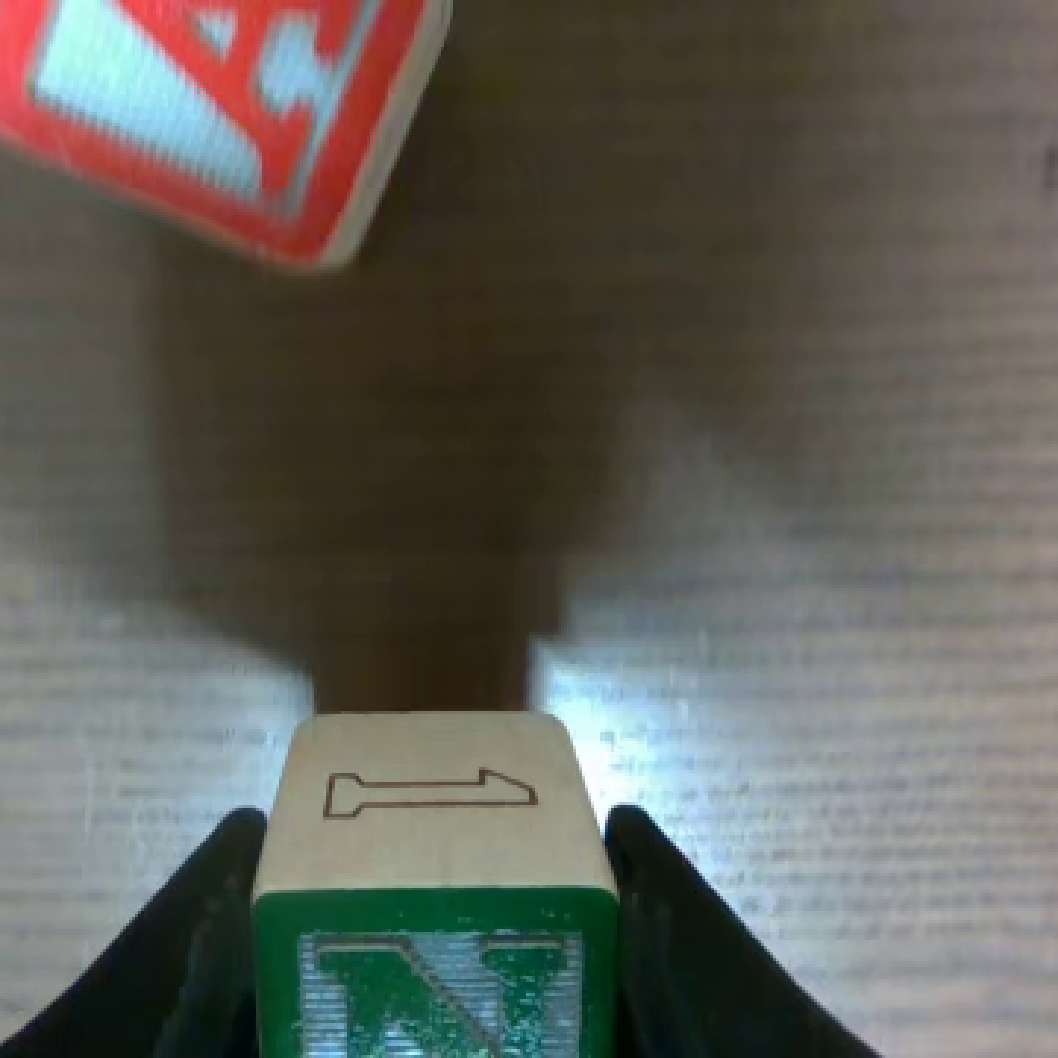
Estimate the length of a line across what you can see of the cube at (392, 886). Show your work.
Physical size ≈ 2.8 cm
Edges: (254, 886), (612, 886)
Size in pixels = 612 − 254 = 358 px
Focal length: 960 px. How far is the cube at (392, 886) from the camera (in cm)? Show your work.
Distance from the camera = focal length × physical size ÷ size in pixels = 960 × 2.8 ÷ 358 = 7.5 cm
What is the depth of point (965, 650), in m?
0.117
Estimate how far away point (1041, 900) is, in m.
0.127
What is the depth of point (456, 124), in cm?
10.2
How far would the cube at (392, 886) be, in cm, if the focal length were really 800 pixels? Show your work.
Distance from the camera = focal length × physical size ÷ size in pixels = 800 × 2.8 ÷ 358 = 6.3 cm
